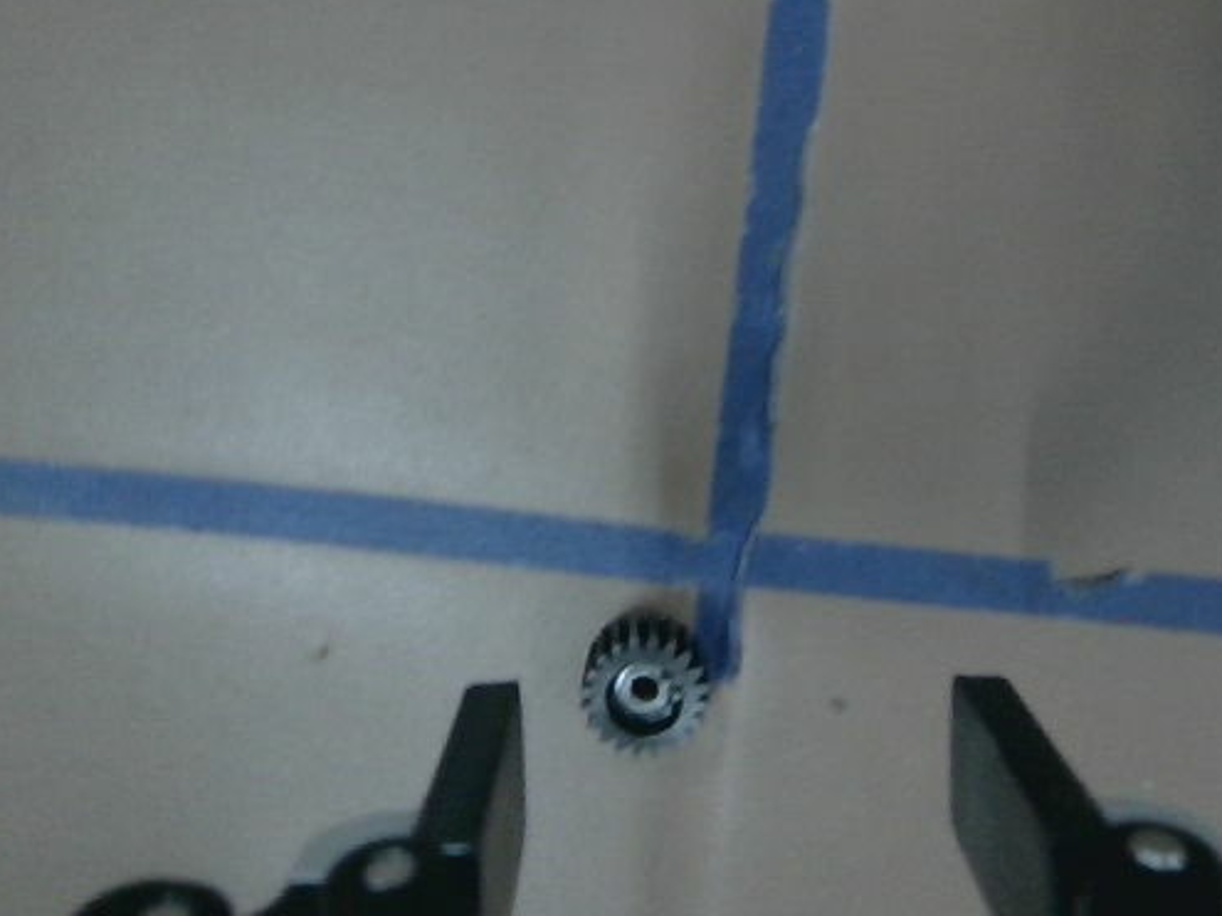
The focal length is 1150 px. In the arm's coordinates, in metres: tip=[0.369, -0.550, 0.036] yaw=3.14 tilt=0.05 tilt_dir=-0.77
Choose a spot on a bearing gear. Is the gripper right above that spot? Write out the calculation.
Bearing gear: pixel (648, 680)
Where the gripper would land: (726, 634)
Offset right in the picture ≈ -0.014 m
Offset up in the picture ≈ -0.006 m
Picture right, in the arm's axes = (cos(yaw), sin(yaw)) = (cos(3.14), sin(3.14)) = (-1.000, 0.002)
Picture up, in the arm's axes = (-sin(yaw), cos(yaw)) = (-0.002, -1.000)
Move = offset right × picture right + offset up × picture up = -0.014 × (-1.000, 0.002) + (-0.006) × (-0.002, -1.000) = (0.014, 0.006) m
Goal = tip + move = (0.369, -0.550) + (0.014, 0.006) = (0.383, -0.544) m
Length of the move = √(0.014² + 0.006²) = 0.015 m
Lined up (within 0.02 m)? 0.015 < 0.02, so yes
